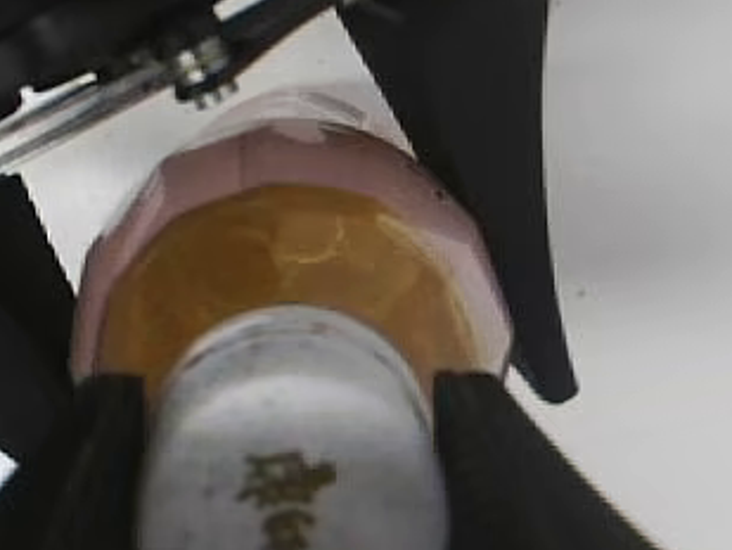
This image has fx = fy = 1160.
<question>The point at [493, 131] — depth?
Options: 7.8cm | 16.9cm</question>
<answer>16.9cm</answer>
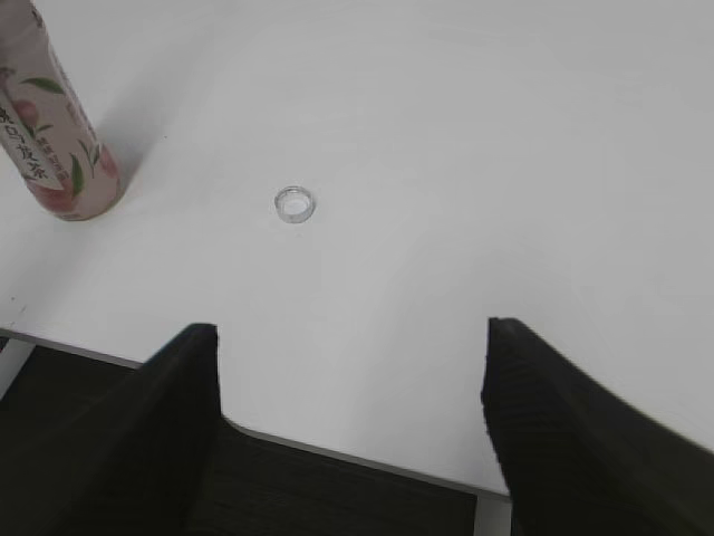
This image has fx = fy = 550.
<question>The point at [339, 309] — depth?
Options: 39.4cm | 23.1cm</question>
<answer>39.4cm</answer>
